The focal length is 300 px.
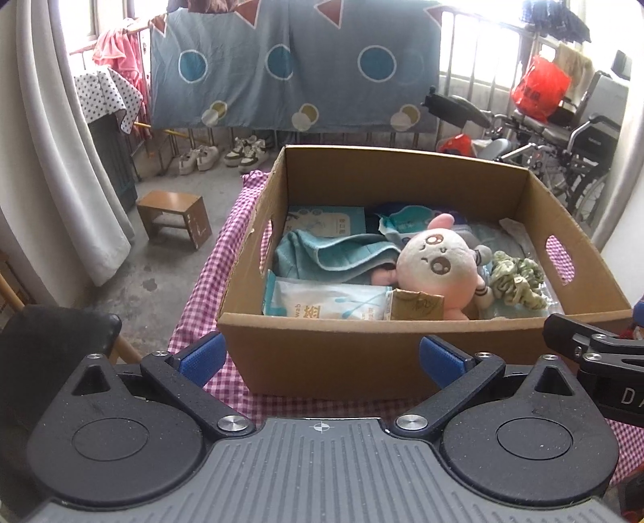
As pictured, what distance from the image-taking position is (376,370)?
20.6 cm

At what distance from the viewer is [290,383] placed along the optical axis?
0.750ft

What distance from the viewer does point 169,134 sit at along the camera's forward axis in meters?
1.687

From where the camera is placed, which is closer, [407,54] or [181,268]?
[181,268]

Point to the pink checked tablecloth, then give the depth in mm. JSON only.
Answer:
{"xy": [209, 277], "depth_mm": 331}

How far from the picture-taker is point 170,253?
3.618ft

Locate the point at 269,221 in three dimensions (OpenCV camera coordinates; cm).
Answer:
(-6.1, -5.0, 33.8)

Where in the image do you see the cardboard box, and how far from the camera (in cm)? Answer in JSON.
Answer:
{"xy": [333, 354], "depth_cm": 19.2}

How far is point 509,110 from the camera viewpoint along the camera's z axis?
1428mm

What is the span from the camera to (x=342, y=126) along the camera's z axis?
1.630 m

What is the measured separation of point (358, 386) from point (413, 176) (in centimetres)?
28.7

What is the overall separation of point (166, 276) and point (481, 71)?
192.9 cm

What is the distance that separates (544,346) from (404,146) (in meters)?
1.777

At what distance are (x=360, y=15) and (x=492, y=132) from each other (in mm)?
911

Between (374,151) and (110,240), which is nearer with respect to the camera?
(374,151)

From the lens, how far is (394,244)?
341 mm

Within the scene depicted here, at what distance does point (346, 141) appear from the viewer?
1.740 m

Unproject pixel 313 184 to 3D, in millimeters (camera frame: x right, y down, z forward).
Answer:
(-14, -112, 406)

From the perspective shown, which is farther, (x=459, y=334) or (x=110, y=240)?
(x=110, y=240)
